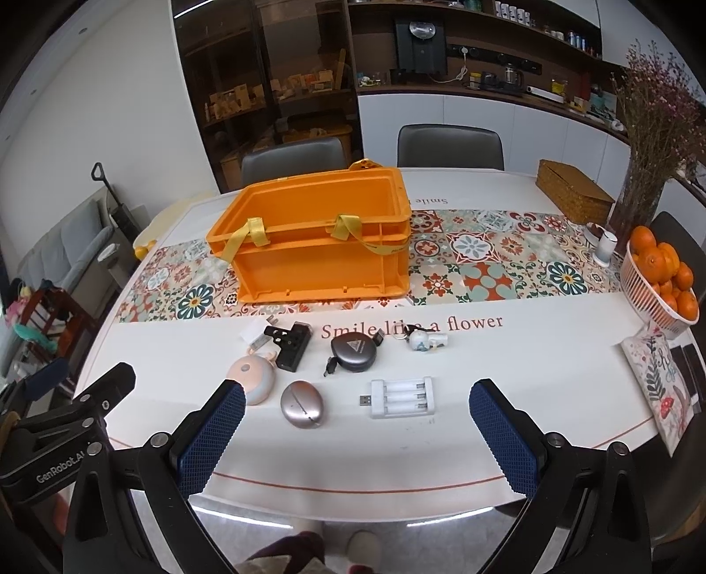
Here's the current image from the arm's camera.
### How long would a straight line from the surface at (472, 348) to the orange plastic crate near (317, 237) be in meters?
About 0.262 m

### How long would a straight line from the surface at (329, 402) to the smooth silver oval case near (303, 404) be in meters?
About 0.040 m

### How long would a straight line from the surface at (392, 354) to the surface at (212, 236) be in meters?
About 0.312 m

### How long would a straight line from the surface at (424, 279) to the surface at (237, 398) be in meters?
About 0.396 m

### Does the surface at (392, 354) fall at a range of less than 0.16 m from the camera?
No

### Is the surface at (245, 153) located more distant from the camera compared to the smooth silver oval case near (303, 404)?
Yes

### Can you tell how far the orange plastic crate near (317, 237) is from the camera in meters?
About 0.354 m

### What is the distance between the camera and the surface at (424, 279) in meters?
About 0.454 m

